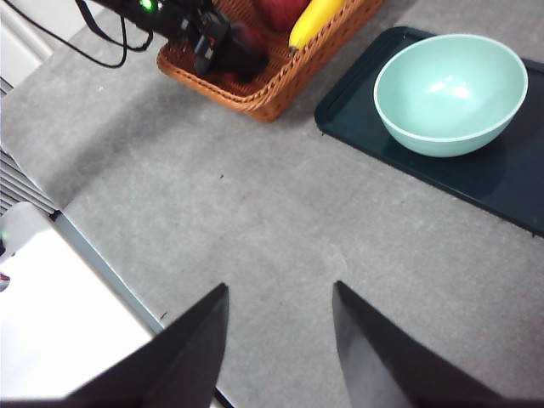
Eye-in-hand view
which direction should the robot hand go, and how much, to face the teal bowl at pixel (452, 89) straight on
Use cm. right: 17.2 cm / up: 3.9 cm
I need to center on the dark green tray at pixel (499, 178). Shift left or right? right
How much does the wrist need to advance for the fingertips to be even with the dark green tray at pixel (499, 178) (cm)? 21.2 cm
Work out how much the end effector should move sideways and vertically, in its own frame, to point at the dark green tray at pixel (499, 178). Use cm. right: 18.9 cm / down: 2.8 cm
